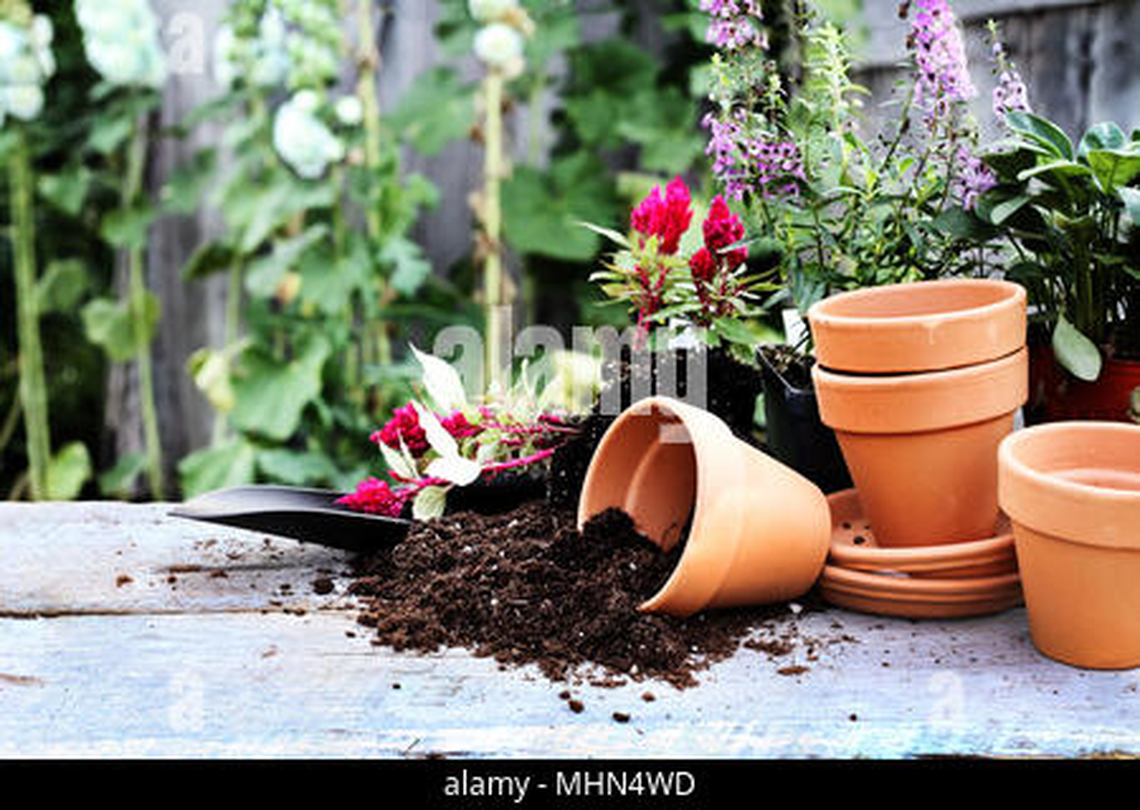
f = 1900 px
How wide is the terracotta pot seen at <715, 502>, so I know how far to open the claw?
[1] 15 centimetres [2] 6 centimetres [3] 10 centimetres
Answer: [3]
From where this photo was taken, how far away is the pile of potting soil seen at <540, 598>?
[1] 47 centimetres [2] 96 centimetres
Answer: [2]
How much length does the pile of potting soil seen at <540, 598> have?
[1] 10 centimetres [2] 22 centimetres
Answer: [2]
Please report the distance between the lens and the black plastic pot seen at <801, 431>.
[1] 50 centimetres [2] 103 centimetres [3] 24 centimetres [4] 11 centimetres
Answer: [2]
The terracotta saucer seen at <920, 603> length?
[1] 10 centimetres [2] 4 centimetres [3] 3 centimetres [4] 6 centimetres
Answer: [1]
